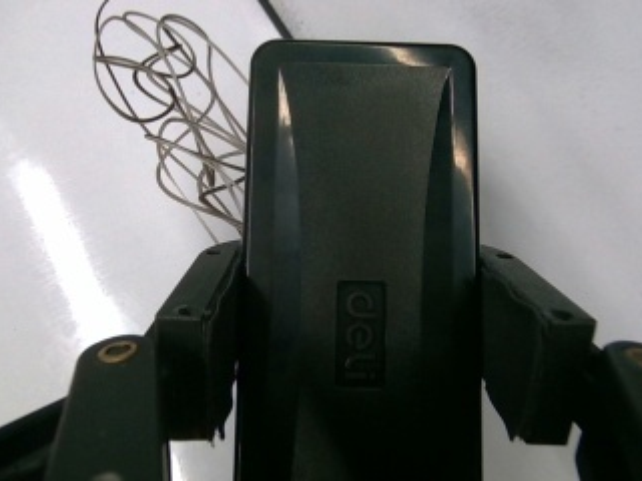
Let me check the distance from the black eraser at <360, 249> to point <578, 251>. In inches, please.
Roughly 4.0 in in a straight line.
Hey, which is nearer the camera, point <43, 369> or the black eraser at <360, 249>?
The black eraser at <360, 249> is the nearer one.
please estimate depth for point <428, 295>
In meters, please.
0.078 m or so.
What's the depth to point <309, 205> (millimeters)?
Estimated at 79 mm.
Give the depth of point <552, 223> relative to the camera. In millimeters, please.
Maybe 147 mm.
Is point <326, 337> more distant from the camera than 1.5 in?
yes
